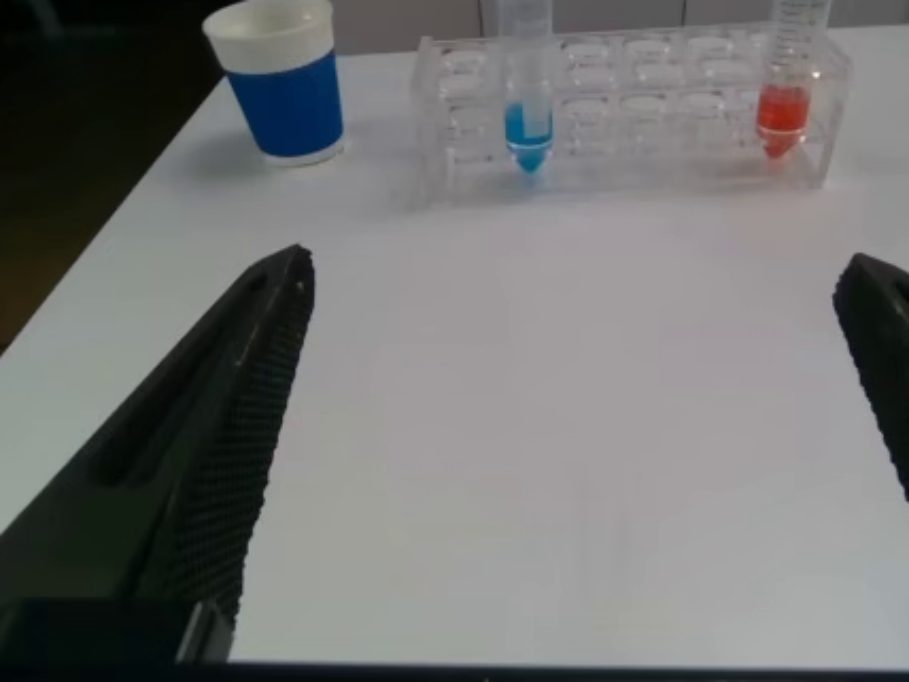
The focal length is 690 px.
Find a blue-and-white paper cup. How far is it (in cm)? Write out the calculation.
Location: (279, 86)
Endpoints: (233, 85), (337, 76)
Size in the image = sqrt((337 - 233)**2 + (85 - 76)**2) = 104 px
Physical size ~ 6.3 cm
Distance from the camera = focal length * physical size / size in the image = 690 * 6.3 / 104 = 41.8 cm
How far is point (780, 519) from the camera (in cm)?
24.5
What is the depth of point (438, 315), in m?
0.340
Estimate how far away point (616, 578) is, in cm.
23.2
